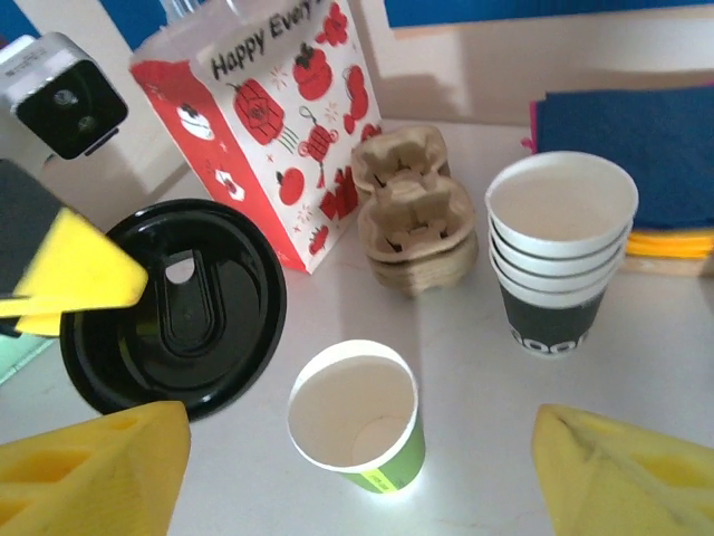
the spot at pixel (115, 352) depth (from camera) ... 0.174 meters.
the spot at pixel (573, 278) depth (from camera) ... 0.276 meters.
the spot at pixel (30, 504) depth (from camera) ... 0.057 meters.
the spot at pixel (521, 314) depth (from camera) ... 0.332 meters.
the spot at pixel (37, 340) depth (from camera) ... 0.559 meters.
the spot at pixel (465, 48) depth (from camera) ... 0.586 meters.
